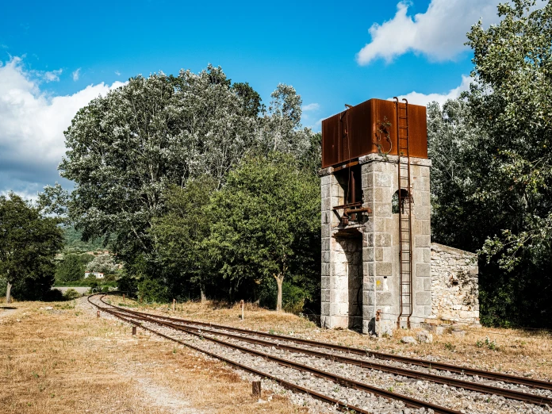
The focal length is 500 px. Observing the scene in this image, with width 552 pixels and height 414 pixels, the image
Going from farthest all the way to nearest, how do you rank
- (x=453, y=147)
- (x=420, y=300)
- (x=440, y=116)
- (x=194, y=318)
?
(x=440, y=116) > (x=453, y=147) > (x=194, y=318) > (x=420, y=300)

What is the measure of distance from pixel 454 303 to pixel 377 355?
8.99 m

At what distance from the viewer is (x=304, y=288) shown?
34.2 meters

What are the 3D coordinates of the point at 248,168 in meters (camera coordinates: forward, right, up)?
(31.75, -1.74, 2.45)

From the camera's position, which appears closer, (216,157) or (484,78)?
(484,78)

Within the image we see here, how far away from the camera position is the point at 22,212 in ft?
145

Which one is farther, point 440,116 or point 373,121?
point 440,116

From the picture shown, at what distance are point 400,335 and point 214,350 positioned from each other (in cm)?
706

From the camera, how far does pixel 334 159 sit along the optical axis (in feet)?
76.2

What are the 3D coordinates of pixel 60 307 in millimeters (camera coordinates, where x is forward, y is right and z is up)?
(39482, -17011, -7923)

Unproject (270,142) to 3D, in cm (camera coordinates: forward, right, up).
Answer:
(5319, -63, 688)

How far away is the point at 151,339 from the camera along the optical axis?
19.5 m

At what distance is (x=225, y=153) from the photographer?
48.9 metres

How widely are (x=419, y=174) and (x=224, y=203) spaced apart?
1385 cm

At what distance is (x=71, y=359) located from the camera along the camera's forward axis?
15.0 m

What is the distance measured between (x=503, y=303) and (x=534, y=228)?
488cm

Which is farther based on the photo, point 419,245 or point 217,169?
point 217,169

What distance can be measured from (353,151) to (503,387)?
1299 centimetres

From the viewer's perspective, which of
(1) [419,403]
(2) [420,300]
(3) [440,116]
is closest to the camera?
(1) [419,403]

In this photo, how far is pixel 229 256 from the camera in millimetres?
30627

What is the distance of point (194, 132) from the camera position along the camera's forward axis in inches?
1859

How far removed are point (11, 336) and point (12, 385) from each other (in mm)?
9906

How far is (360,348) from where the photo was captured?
1615 cm
